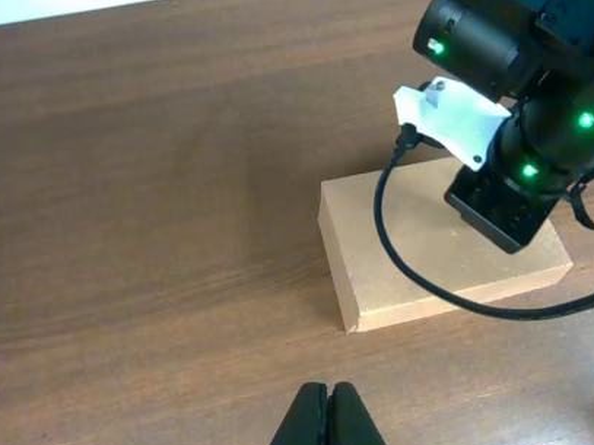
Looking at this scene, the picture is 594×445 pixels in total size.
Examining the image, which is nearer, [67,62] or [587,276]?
[587,276]

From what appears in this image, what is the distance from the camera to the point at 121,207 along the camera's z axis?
0.551 meters

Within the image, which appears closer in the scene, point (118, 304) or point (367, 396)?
point (367, 396)

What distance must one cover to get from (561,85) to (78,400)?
19.45 inches

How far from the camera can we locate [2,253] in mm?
533

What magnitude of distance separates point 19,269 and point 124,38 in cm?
31.4

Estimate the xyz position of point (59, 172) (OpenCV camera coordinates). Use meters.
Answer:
(-0.271, -0.056, 0.567)

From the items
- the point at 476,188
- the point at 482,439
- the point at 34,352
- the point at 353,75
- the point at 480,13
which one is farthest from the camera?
the point at 353,75

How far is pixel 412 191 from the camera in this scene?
0.442 m

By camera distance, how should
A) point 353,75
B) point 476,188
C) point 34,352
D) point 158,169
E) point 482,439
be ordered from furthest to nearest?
point 353,75, point 158,169, point 34,352, point 482,439, point 476,188

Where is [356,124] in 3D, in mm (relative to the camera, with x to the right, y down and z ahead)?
(75, -121, 588)

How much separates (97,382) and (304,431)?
0.477m

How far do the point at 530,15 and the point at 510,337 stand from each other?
379mm

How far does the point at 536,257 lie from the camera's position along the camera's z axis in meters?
0.403

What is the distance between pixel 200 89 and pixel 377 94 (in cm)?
22.1

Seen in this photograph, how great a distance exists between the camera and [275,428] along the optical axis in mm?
467

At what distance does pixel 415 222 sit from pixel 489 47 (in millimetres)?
215

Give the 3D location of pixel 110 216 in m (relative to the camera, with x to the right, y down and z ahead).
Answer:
(-0.207, -0.006, 0.547)

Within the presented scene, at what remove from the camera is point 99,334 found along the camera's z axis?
50.1cm

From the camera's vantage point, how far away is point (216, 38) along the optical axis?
633 millimetres

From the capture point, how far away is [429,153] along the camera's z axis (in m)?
0.572

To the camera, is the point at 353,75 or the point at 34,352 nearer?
the point at 34,352

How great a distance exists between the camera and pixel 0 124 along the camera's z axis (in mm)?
589
